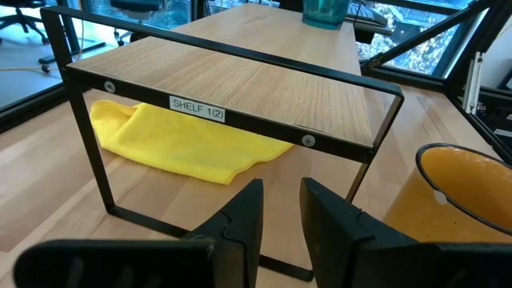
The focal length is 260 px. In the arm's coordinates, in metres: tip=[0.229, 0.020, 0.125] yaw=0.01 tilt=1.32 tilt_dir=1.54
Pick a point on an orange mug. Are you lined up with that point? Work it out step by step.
Orange mug: at (452, 204)
Where the gripper would land if lowered straight down: below the picture
Error right in the picture: about 0.135 m
Error up in the picture: about 0.048 m
Picture right, in the arm's axes = (cos(yaw), sin(yaw)) = (cos(0.01), sin(0.01)) = (1.000, 0.010)
Picture up, in the arm's axes = (-sin(yaw), cos(yaw)) = (-0.010, 1.000)
Move = error right * picture right + error up * picture up = 0.135 * (1.000, 0.010) + 0.048 * (-0.010, 1.000) = (0.135, 0.049) m
Goal = tip + move = (0.229, 0.020) + (0.135, 0.049) = (0.364, 0.069) m
Length of the move = sqrt(0.135^2 + 0.049^2) = 0.144 m
Lined up (within 0.02 m)? 0.144 >= 0.02, so no
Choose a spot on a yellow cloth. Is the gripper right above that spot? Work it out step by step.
Yellow cloth: at (186, 145)
Where the gripper would land if lowered straight down: below the picture
Error right in the picture: about -0.082 m
Error up in the picture: about 0.186 m
Picture right, in the arm's axes = (cos(yaw), sin(yaw)) = (cos(0.01), sin(0.01)) = (1.000, 0.010)
Picture up, in the arm's axes = (-sin(yaw), cos(yaw)) = (-0.010, 1.000)
Move = error right * picture right + error up * picture up = -0.082 * (1.000, 0.010) + 0.186 * (-0.010, 1.000) = (-0.084, 0.185) m
Goal = tip + move = (0.229, 0.020) + (-0.084, 0.185) = (0.145, 0.205) m
Length of the move = sqrt((-0.084)^2 + 0.185^2) = 0.203 m
Lined up (within 0.02 m)? 0.203 >= 0.02, so no
